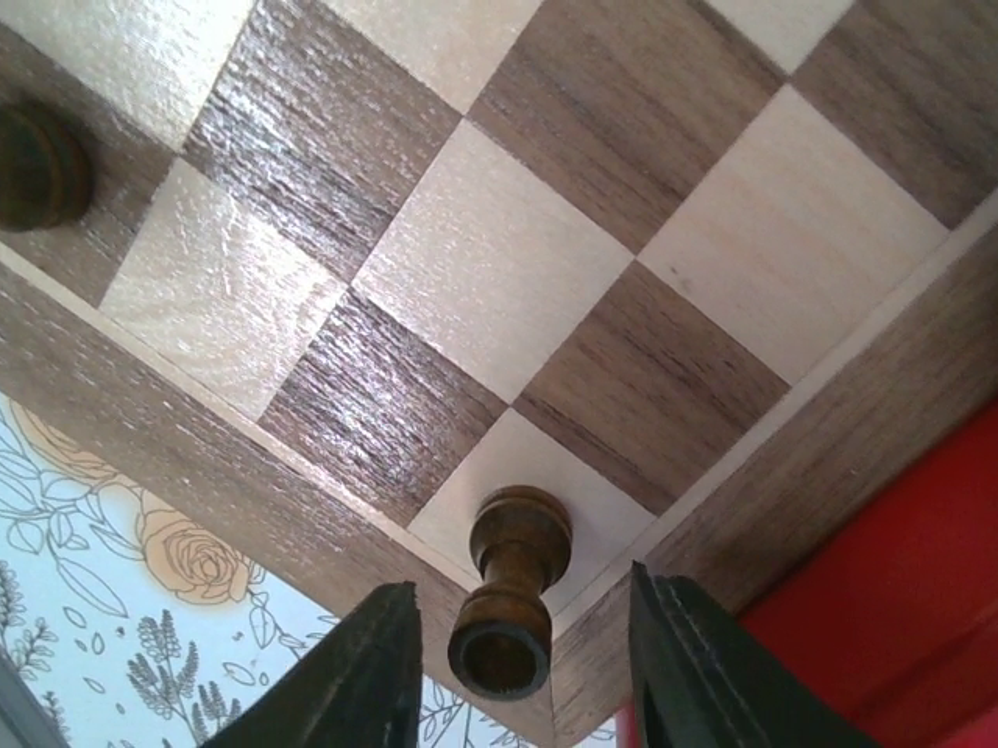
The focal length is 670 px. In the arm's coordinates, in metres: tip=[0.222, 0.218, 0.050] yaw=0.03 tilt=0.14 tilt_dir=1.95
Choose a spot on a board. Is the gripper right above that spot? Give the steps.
Board: pixel (485, 265)
Spot straight below the gripper: (538, 617)
Gap right in the picture ≈ -0.008 m
Gap up in the picture ≈ 0.047 m
Picture right, in the arm's axes = (cos(yaw), sin(yaw)) = (cos(0.03), sin(0.03)) = (1.000, 0.030)
Picture up, in the arm's axes = (-sin(yaw), cos(yaw)) = (-0.030, 1.000)
Move = gap right * picture right + gap up * picture up = -0.008 * (1.000, 0.030) + 0.047 * (-0.030, 1.000) = (-0.009, 0.047) m
Goal = tip + move = (0.222, 0.218) + (-0.009, 0.047) = (0.213, 0.265) m
Distance to move = sqrt((-0.009)^2 + 0.047^2) = 0.048 m
Lined up (within 0.02 m)? 0.048 >= 0.02, so no
